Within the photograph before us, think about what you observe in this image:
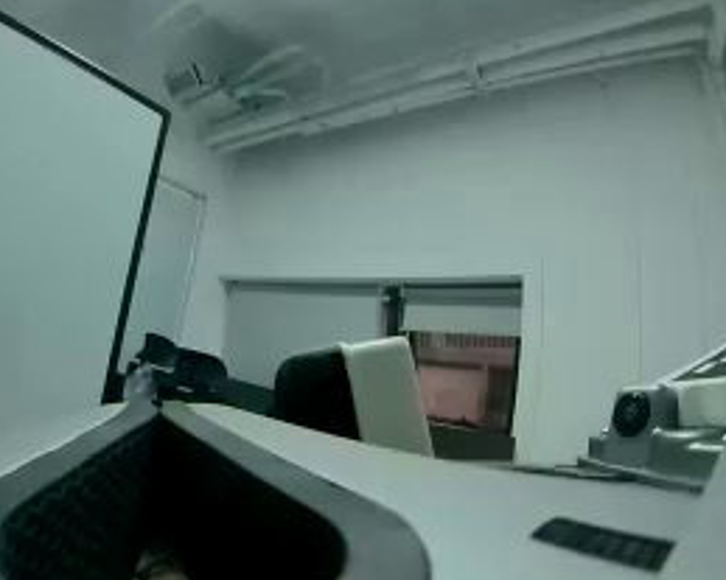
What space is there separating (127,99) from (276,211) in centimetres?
246.0

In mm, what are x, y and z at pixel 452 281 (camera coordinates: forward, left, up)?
(2633, -509, 42)

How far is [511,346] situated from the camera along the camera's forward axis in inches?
100.18

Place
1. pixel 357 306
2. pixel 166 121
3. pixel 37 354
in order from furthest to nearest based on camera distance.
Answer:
pixel 357 306, pixel 166 121, pixel 37 354

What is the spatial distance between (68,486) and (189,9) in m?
3.13

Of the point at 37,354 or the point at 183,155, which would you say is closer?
the point at 37,354

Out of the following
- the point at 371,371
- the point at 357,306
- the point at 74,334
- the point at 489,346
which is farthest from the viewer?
the point at 357,306

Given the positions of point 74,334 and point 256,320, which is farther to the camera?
point 256,320

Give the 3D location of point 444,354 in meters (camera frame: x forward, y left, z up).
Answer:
(2.728, -0.478, -0.375)

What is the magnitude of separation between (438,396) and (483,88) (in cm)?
175.1

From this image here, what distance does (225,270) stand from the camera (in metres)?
3.29

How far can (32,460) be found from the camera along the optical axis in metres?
0.07

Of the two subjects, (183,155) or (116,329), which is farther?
(183,155)

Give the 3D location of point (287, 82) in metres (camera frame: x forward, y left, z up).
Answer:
(2.823, 0.449, 1.469)

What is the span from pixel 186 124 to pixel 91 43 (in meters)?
1.00

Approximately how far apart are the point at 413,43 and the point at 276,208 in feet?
5.12

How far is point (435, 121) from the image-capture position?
2.71 meters

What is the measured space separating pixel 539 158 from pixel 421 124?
0.75 meters

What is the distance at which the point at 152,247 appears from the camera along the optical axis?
107.77 inches

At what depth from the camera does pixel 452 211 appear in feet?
8.68

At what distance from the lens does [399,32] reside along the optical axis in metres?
2.75

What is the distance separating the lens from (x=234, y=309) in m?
3.28

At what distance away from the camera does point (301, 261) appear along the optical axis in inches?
118.78
